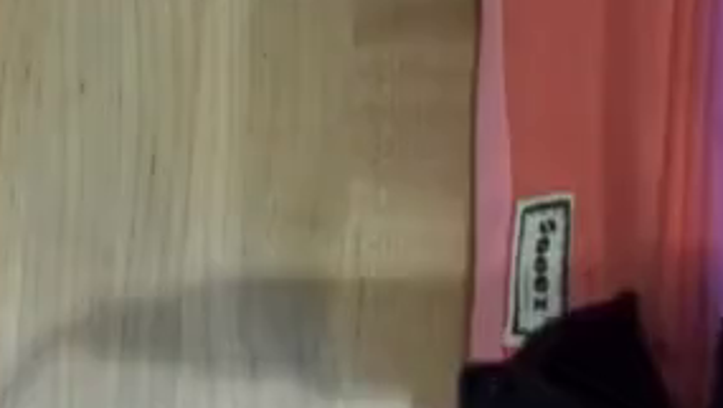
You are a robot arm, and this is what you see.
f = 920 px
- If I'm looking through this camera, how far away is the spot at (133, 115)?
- Roughly 28.4 cm.
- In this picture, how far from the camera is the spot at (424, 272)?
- Roughly 26.7 cm.
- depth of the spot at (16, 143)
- Roughly 28.4 cm.
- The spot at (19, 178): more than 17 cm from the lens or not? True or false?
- True.
